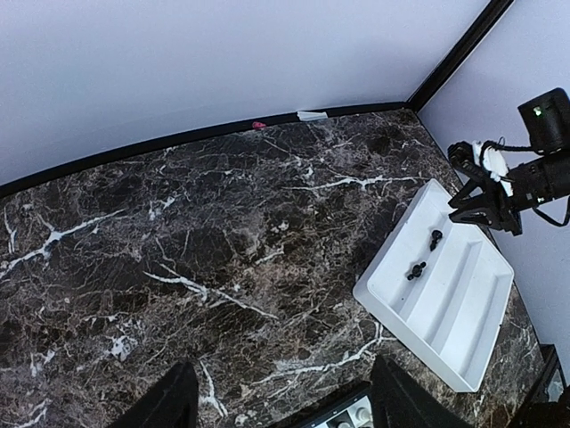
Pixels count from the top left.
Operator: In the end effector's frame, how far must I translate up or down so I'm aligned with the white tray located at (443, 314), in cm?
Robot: down by 23.5 cm
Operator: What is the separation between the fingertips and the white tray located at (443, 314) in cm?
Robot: 44.5 cm
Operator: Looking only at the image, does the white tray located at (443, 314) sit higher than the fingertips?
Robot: yes
